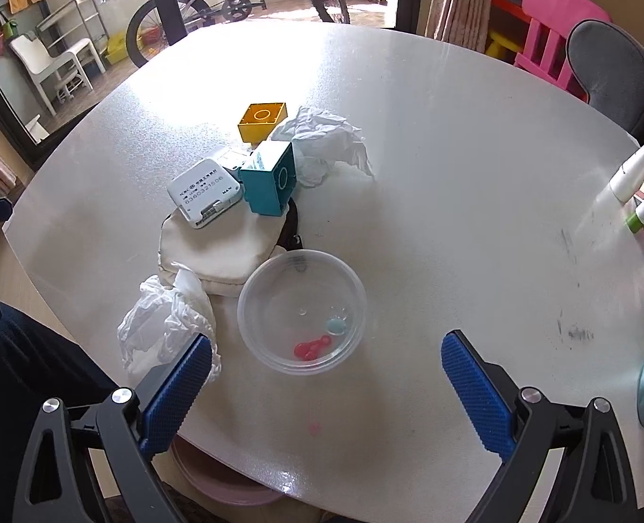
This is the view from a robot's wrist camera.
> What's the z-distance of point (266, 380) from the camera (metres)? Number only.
0.139
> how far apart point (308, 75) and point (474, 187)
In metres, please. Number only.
0.212
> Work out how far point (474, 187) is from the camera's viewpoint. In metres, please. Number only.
0.187
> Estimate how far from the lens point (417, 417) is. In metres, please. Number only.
0.125
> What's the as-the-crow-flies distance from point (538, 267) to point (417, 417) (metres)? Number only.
0.126
